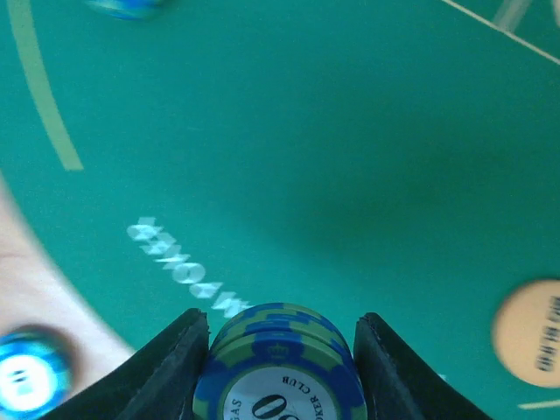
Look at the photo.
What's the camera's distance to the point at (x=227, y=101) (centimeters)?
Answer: It's 15.4 cm away.
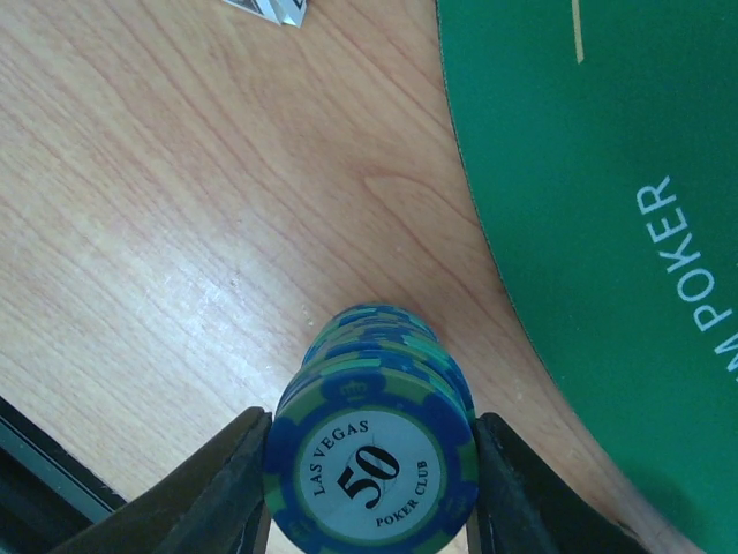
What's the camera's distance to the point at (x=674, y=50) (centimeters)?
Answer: It's 11.8 cm away.
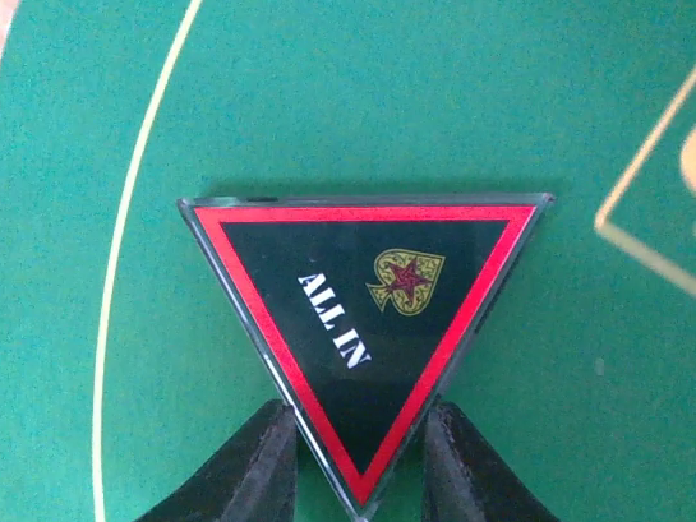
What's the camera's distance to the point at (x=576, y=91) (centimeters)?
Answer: It's 9.5 cm away.
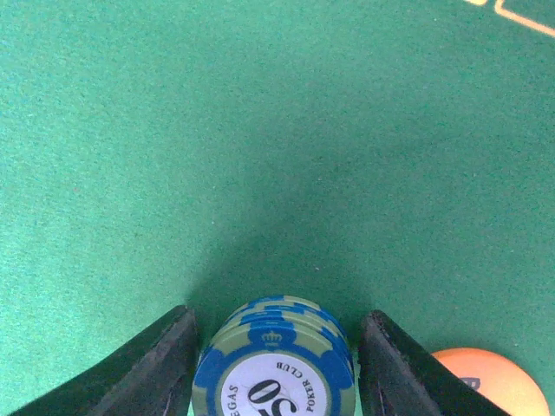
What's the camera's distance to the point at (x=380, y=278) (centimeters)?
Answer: It's 9.3 cm away.
